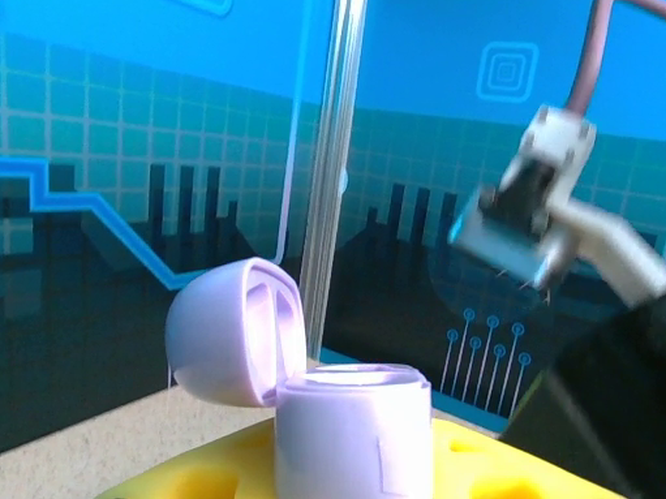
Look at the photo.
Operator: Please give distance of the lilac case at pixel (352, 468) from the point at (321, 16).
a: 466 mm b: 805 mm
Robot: b
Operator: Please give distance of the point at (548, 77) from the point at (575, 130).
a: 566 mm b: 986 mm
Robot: a
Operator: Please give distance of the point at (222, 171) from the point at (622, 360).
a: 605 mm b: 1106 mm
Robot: a
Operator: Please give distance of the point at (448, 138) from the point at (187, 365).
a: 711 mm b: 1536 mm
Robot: a
